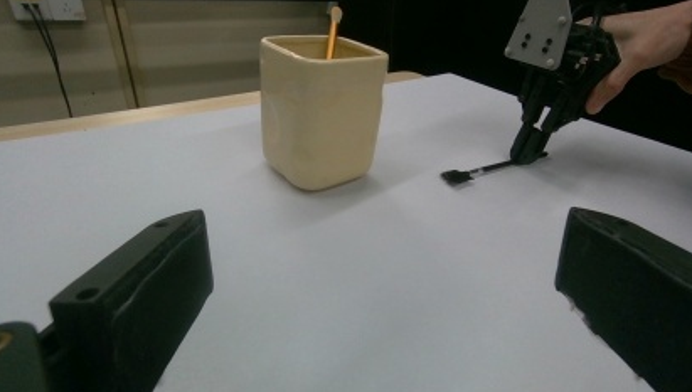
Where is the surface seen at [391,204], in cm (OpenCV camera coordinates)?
(3.9, 0.7, 31.0)

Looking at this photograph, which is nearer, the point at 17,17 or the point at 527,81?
the point at 527,81

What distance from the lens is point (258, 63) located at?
162.0cm

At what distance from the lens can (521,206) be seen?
32.8 cm

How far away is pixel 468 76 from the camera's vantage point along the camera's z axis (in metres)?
1.299

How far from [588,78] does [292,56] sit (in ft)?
0.891

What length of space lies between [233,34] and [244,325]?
1536 millimetres

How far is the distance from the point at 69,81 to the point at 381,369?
1426 millimetres

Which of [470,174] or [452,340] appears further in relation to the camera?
[470,174]

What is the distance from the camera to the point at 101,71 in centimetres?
122.7

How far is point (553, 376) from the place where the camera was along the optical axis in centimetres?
18.9

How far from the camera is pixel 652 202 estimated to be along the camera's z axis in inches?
14.04

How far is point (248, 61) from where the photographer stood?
1584 millimetres

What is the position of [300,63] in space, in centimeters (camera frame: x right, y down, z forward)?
(-3.1, -9.0, 24.7)

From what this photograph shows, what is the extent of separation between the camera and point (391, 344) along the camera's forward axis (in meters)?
0.196

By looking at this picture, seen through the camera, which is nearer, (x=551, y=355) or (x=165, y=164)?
(x=551, y=355)

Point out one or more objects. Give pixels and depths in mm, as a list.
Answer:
- cup [324, 110]: 263 mm

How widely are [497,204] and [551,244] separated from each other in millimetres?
58
